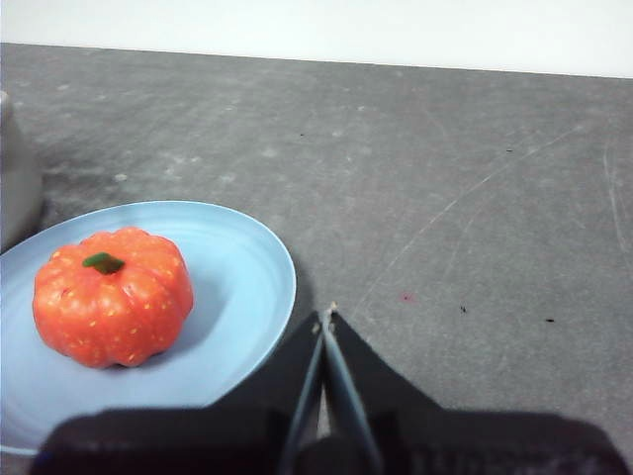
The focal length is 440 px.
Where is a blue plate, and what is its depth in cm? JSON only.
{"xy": [240, 267], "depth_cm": 31.7}
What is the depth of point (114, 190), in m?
0.409
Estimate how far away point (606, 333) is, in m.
0.276
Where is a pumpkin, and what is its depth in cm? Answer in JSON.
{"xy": [113, 297], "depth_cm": 22.5}
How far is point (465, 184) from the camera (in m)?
0.418
